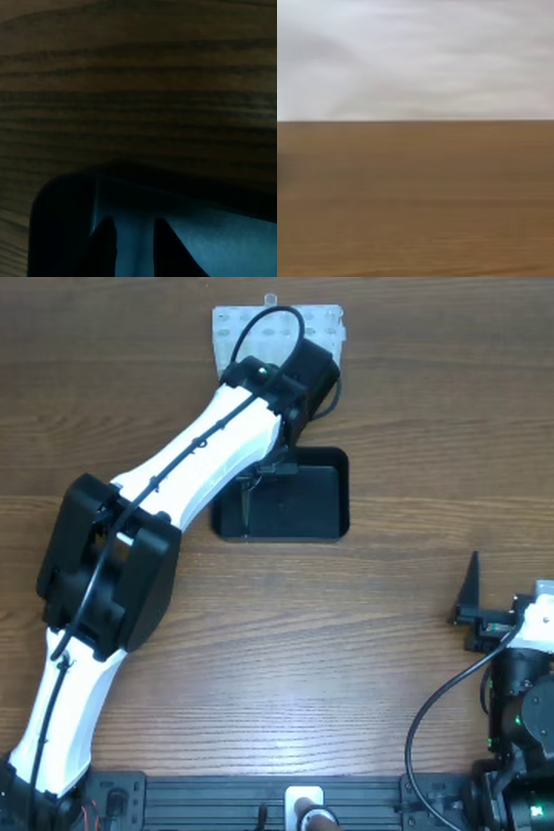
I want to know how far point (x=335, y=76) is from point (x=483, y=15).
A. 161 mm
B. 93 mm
A.
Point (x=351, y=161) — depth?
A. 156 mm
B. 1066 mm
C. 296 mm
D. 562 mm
D.
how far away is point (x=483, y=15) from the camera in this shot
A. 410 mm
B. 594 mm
B.
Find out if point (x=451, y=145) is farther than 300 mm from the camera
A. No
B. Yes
B.
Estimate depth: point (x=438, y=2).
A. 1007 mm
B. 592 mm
B.
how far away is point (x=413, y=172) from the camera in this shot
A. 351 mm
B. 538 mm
B.
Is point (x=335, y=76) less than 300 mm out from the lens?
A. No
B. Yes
A.
